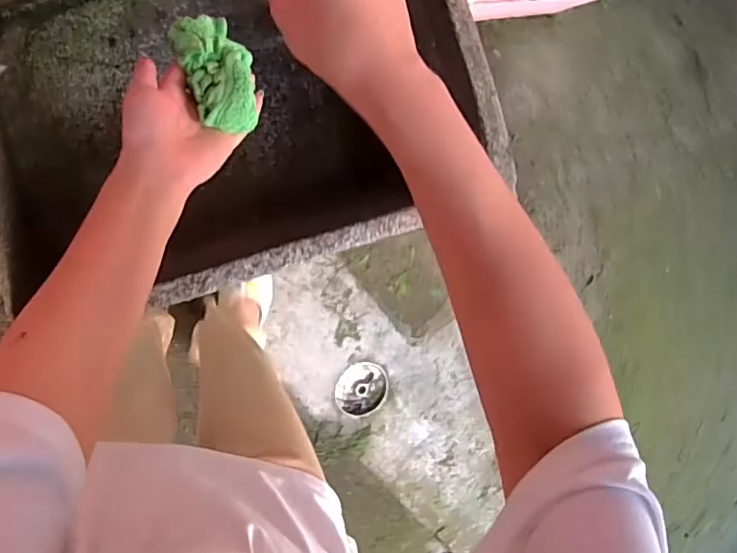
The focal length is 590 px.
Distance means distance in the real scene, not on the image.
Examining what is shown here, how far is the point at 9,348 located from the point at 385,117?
24.0 cm

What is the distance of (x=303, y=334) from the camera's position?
1.432m

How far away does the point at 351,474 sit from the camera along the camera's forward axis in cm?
162.3

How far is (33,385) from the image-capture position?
0.281 meters

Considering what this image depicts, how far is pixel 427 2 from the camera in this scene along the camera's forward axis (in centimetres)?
66.5

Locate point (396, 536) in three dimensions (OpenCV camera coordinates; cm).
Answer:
(12.1, 80.3, 174.1)

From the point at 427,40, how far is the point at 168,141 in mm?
427

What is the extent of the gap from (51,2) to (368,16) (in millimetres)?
616

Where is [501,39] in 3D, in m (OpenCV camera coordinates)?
(0.393, -0.632, 1.498)

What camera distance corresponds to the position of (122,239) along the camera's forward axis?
35.3 cm

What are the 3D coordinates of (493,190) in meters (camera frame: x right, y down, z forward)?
(0.064, -0.042, 0.290)

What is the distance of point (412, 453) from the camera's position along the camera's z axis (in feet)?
5.351

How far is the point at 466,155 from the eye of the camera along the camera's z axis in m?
0.286

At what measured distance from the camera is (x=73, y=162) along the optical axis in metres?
0.698

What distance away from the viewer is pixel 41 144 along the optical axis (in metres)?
0.678
